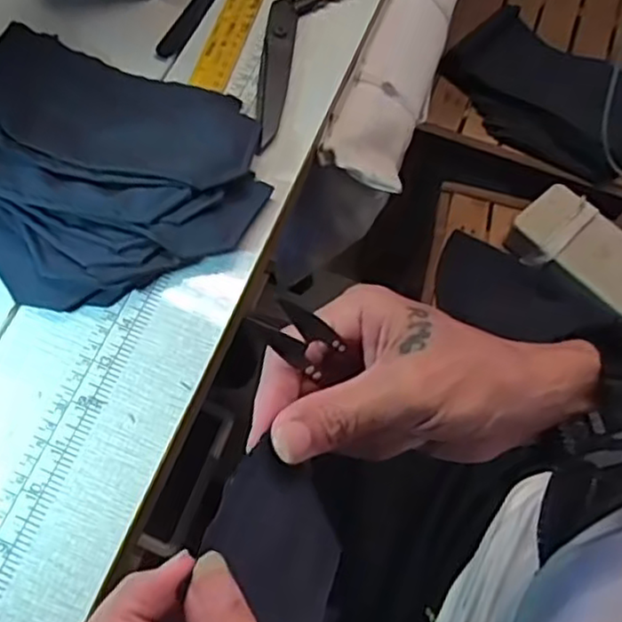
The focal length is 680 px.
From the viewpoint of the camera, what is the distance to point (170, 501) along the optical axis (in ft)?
3.40

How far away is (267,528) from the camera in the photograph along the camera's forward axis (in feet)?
0.96

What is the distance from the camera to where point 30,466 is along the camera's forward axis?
0.34m

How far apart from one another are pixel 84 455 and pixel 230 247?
146 mm

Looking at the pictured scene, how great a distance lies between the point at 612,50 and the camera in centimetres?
104.9

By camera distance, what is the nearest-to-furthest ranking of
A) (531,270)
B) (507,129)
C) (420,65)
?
(420,65), (531,270), (507,129)

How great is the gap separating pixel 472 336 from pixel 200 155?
199mm

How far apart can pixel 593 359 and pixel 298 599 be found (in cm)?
16.8

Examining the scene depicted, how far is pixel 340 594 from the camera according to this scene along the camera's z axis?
525mm

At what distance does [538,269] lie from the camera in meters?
0.79

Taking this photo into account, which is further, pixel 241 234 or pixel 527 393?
pixel 241 234

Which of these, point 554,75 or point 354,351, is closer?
point 354,351

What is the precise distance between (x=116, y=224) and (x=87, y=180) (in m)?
0.04

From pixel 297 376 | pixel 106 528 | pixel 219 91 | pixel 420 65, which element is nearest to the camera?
pixel 297 376

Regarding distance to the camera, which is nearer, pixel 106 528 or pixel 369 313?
pixel 369 313

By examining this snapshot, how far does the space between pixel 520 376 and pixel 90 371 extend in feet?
0.72

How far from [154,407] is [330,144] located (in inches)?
8.77

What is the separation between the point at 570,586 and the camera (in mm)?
392

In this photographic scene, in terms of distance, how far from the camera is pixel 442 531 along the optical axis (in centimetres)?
53.5

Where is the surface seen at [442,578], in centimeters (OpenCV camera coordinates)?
(9.5, 19.9, 53.0)

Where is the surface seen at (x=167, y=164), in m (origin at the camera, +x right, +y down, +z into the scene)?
(-0.086, -0.087, 0.399)

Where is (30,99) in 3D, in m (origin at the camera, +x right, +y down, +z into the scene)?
(-0.175, -0.132, 0.406)

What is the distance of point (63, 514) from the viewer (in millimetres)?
334
